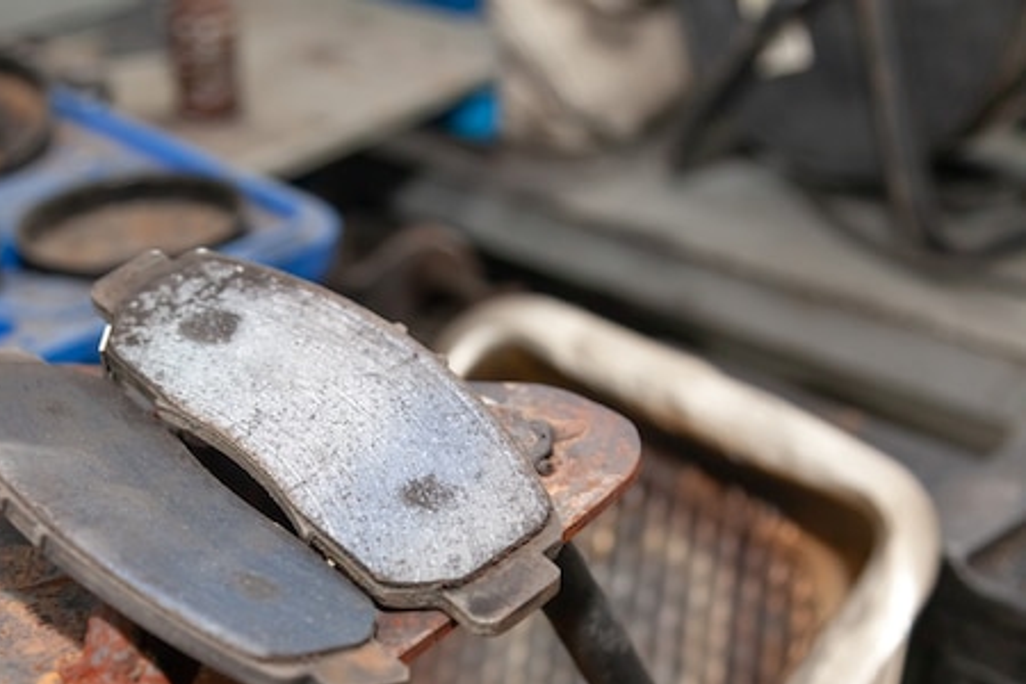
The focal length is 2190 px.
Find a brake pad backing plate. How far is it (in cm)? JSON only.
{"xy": [336, 429], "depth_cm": 51.0}
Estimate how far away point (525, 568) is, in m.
0.502
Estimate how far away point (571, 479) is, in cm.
53.9
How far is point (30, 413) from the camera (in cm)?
52.0
